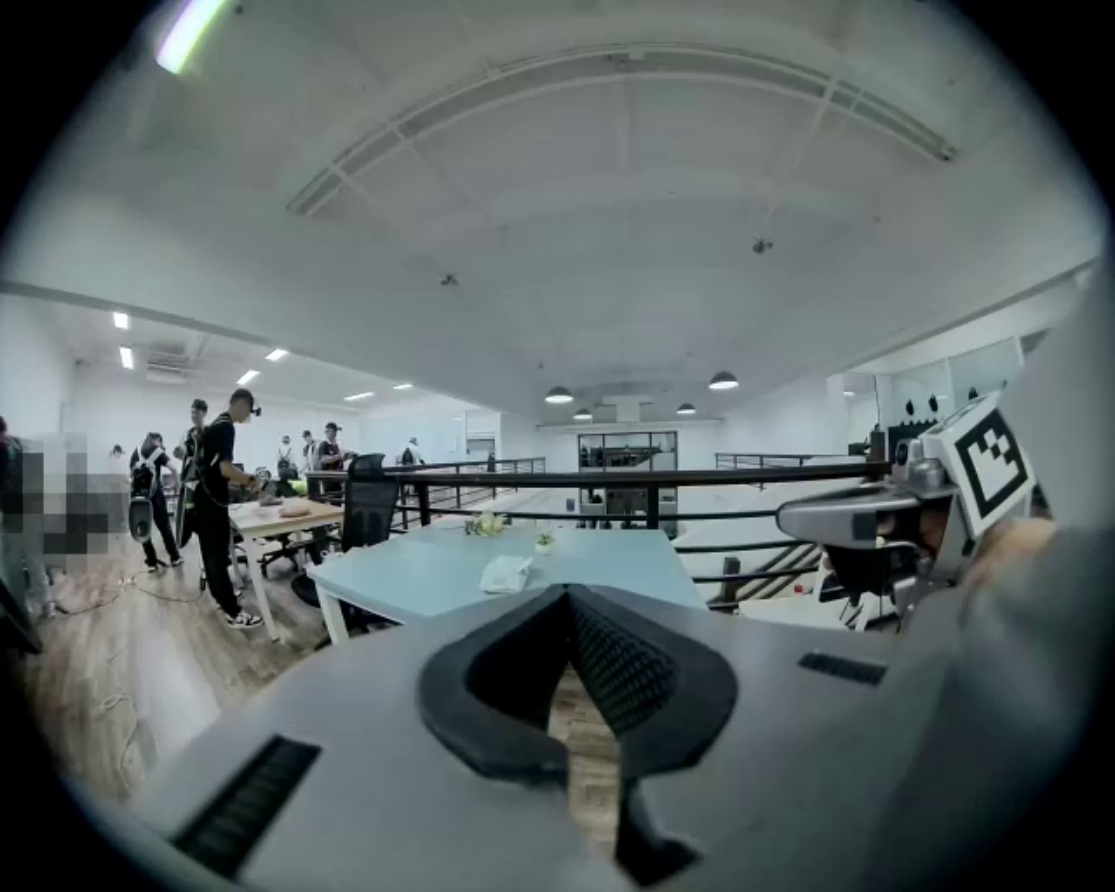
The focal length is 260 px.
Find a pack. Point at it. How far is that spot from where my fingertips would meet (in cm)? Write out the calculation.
Where the fingertips would meet: at (579, 573), depth ≈ 11.0 cm
Pack: at (507, 572), depth ≈ 68.8 cm
Ahead = object depth - fingertip depth = 68.8 - 11.0 = 57.8 cm
Right of the fingertips ≈ -15.7 cm
Down from the fingertips ≈ 28.0 cm
Straight-line distance = √(ahead² + right² + down²) = √(57.8² + (-15.7)² + 28.0²) = 66.1 cm
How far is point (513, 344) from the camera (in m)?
4.841
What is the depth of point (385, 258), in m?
2.308
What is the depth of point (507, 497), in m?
6.018
